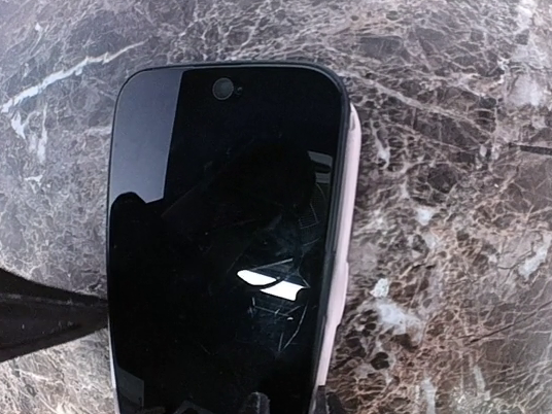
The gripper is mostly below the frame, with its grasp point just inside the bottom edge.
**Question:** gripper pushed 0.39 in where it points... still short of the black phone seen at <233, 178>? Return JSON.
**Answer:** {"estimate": true}

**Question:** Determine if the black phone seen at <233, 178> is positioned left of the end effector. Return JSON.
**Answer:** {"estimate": true}

